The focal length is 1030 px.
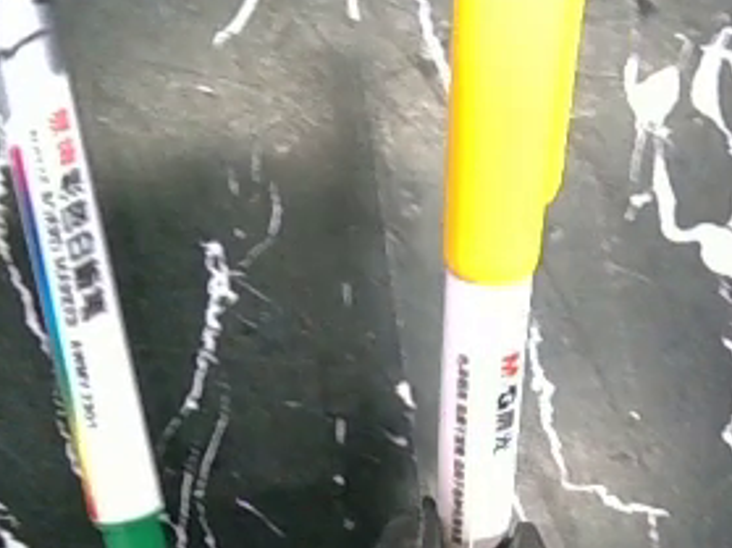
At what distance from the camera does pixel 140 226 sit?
0.17 m

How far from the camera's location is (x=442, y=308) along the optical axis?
0.569 feet

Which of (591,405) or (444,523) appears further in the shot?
(591,405)

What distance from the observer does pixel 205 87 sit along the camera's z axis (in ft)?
0.55

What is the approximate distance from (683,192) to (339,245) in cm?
6.0

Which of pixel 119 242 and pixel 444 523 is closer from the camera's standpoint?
pixel 444 523

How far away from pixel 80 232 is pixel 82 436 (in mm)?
31

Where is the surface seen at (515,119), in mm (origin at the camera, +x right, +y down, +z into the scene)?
(15, -15, 102)

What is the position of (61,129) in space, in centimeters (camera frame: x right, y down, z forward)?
(-4.3, -2.0, 15.6)

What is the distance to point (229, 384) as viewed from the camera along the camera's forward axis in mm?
170

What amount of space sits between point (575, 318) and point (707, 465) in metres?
0.04

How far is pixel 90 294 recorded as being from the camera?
0.16 metres

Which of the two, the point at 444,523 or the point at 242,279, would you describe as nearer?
the point at 444,523

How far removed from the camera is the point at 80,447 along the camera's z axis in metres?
0.16

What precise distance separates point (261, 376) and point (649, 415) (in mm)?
69

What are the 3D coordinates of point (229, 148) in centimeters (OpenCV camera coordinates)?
(-2.1, -1.9, 16.8)

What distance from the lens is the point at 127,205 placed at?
16.6 cm

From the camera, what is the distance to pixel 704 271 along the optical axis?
0.588 ft

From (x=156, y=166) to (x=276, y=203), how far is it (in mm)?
19

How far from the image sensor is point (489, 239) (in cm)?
10.9

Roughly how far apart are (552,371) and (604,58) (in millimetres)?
53
